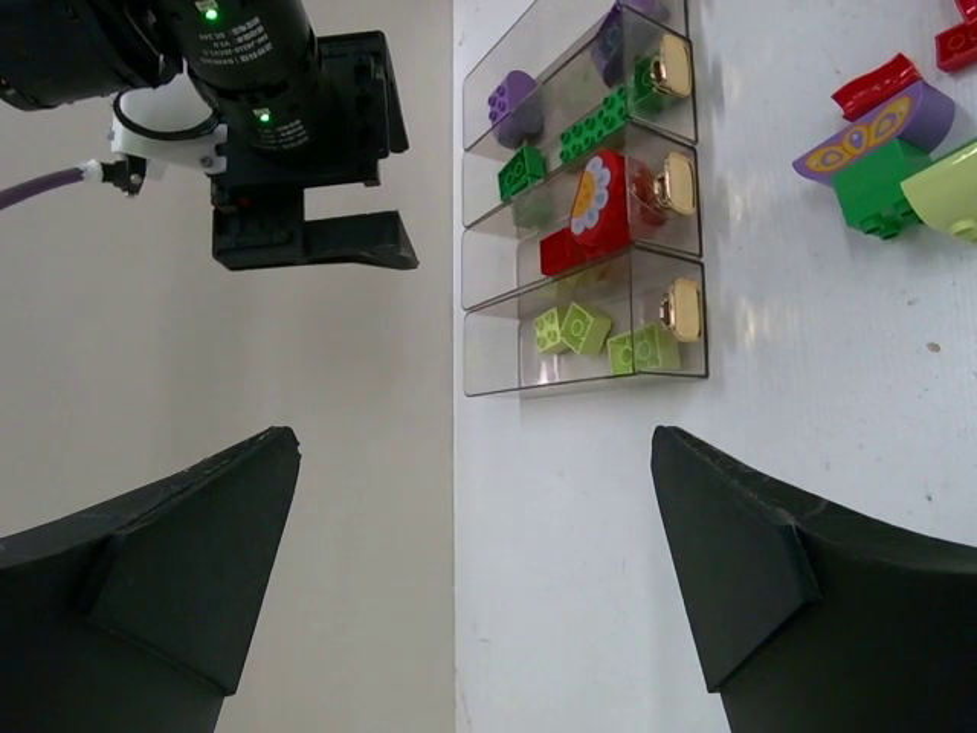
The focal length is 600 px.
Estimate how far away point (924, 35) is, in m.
0.29
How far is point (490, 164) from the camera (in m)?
0.58
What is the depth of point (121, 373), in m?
0.52
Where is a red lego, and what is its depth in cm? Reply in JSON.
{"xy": [880, 84], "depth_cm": 29.5}
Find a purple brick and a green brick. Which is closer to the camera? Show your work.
Purple brick: pixel (510, 130), depth ≈ 54.4 cm
Green brick: pixel (585, 329), depth ≈ 46.6 cm
Compare the depths: 46.6 < 54.4
Answer: green brick
